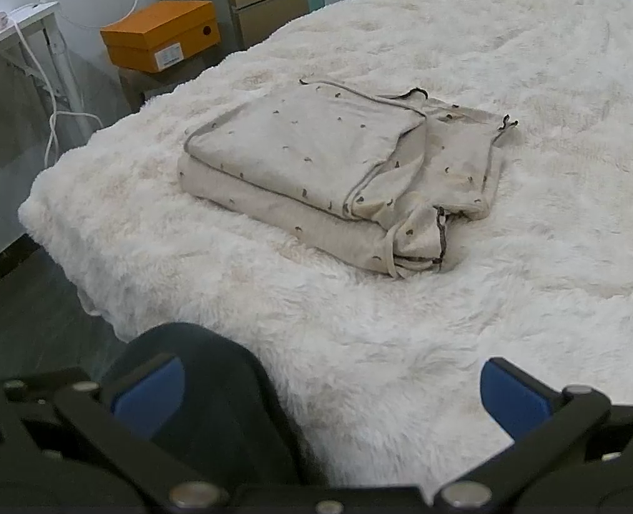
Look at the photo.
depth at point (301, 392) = 13 inches
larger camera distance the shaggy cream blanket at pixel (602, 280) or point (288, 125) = point (288, 125)
